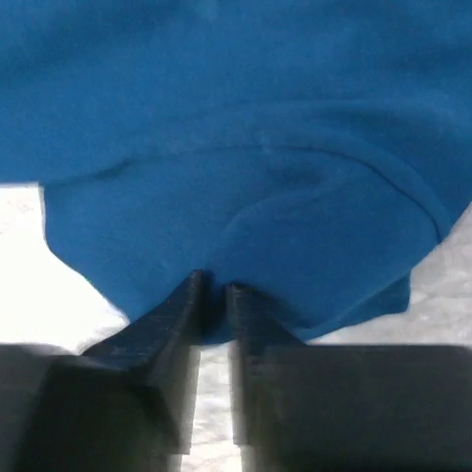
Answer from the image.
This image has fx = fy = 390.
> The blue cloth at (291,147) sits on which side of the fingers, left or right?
right
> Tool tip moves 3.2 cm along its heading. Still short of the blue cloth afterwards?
yes
